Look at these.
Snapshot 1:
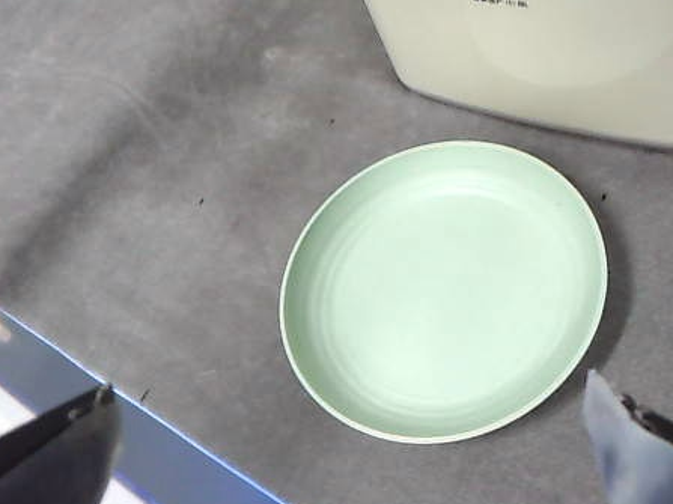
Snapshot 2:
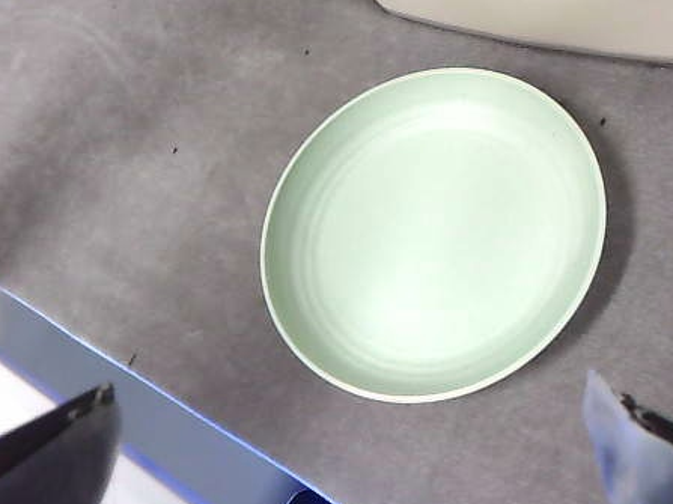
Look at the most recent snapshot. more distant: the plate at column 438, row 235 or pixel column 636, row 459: The plate at column 438, row 235
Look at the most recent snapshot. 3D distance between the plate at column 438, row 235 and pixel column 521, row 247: 4.9 cm
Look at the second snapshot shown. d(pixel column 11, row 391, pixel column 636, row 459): 48.4 cm
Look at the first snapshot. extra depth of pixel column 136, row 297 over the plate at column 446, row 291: 9.8 cm
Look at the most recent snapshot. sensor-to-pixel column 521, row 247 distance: 37.2 cm
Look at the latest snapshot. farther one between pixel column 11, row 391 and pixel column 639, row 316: Pixel column 11, row 391
